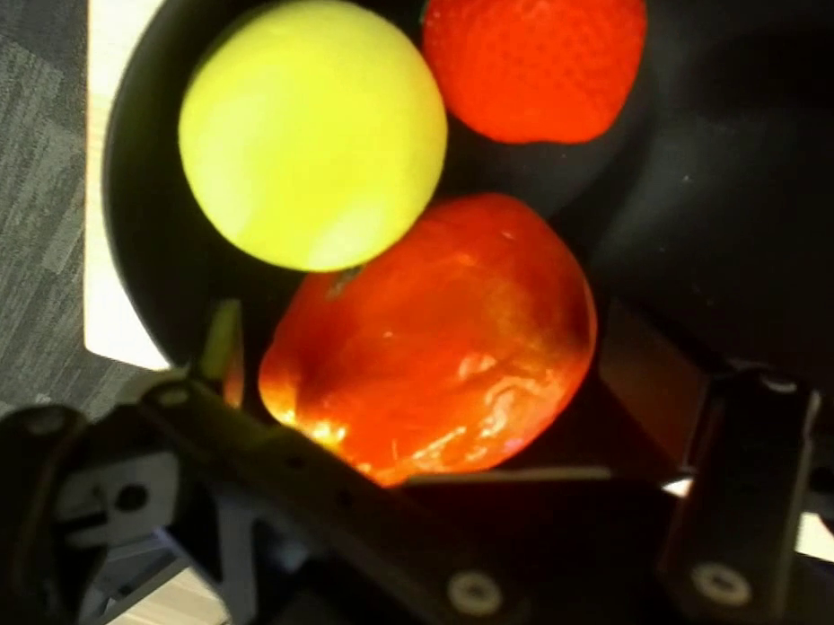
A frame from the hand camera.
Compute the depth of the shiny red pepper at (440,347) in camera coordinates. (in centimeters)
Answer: 14.2 cm
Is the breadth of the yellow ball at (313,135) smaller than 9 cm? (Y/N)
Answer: Y
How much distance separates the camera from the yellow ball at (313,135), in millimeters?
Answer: 127 mm
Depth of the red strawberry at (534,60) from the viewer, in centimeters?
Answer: 13.0 cm
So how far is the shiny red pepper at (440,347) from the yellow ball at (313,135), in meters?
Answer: 0.052 m
